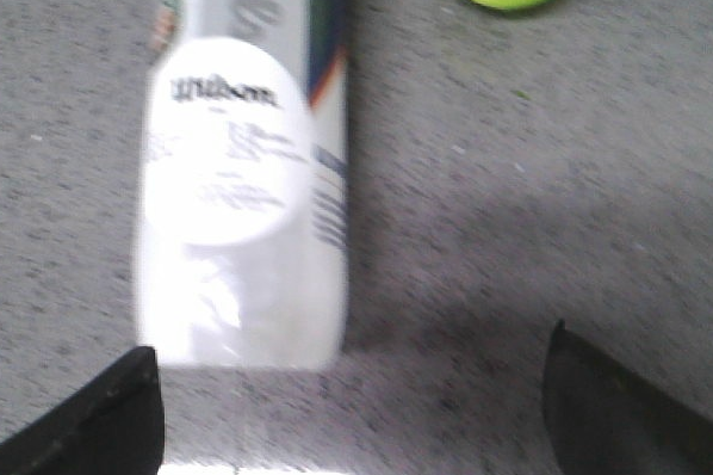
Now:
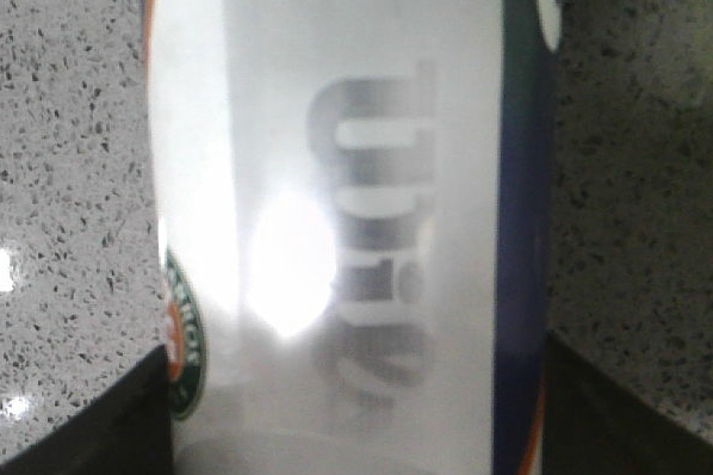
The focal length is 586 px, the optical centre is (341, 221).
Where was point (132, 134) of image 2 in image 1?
[131, 51]
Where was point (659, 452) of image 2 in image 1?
on the gripper
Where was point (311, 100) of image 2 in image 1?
out of view
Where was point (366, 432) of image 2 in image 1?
[245, 39]
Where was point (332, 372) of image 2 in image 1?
[233, 16]
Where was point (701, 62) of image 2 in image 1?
[419, 14]
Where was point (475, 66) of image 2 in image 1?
out of view
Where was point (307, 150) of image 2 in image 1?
out of view
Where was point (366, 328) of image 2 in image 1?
out of view
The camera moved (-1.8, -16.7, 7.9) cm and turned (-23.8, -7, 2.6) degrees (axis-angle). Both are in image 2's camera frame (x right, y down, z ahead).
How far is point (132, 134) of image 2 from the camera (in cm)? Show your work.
Match in image 1: (131, 51)
Lens distortion: small
Corrected for the turn = (131, 51) rotated by (23.8, 7, -2.6) degrees = (155, -243)
Parallax in y = -243 - 134 = -377 px
Pixels from centre = -243 - 221 = -464 px
Depth = (focal length * move down - pixels from centre * move ahead) / parallax = (586 * (-16.7) - (-464) * 7.9) / (-377) = (-9786.2 - (-3665.6)) / (-377) = -6120.6 / (-377) = 16.2 cm
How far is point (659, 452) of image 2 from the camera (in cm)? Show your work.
Match in image 1: it moves with the camera, so can't triangulate
Estimated depth: about 7.3 cm
